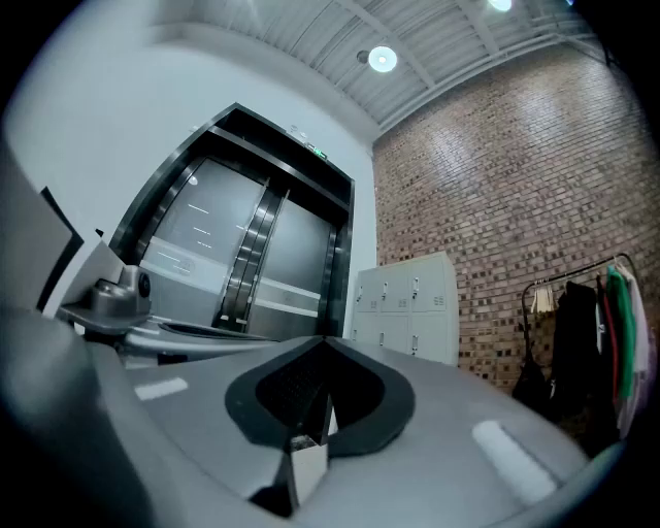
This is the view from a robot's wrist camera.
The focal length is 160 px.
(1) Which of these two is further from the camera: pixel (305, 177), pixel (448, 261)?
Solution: pixel (305, 177)
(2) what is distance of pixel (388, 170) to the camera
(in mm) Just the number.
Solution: 2526
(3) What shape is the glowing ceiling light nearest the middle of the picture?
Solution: Round
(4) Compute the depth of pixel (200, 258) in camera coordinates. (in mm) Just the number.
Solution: 992
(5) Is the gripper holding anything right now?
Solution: No, the gripper doesn't appear to be holding anything.
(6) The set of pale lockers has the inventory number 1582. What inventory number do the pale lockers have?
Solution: The pale lockers have the inventory number 1582.
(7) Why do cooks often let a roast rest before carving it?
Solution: Resting helps the meat hold on to its juices when it is cut.
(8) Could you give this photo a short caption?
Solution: Fisheye view of a room with glass doors and a brick wall
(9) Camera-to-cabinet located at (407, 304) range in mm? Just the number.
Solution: 1149
